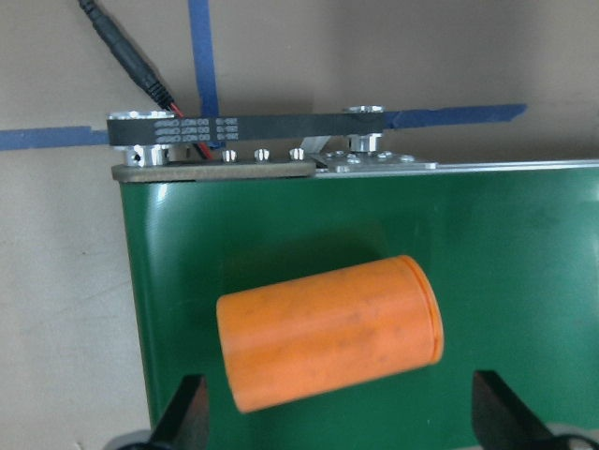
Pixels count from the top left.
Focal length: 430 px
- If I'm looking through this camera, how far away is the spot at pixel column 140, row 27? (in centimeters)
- I'd estimate 21.9 centimeters.
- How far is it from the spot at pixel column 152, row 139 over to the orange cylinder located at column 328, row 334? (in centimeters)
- Estimated: 10.0 centimeters.
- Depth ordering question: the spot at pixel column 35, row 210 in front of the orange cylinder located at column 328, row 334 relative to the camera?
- Nope.
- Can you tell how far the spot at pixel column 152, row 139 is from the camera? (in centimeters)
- That's 16.6 centimeters.
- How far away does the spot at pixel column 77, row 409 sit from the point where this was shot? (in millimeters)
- About 270 millimeters.
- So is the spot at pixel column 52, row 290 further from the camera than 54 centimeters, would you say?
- Nope.
